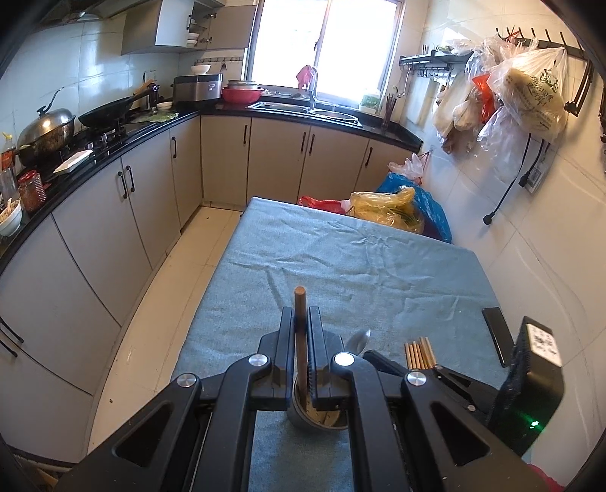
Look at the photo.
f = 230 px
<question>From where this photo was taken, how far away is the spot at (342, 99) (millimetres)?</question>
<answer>1635</answer>
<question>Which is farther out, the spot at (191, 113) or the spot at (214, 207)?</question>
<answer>spot at (214, 207)</answer>
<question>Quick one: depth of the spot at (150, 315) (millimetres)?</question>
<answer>1003</answer>
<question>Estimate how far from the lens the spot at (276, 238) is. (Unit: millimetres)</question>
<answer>489</answer>
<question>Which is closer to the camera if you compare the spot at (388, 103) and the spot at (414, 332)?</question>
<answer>spot at (414, 332)</answer>
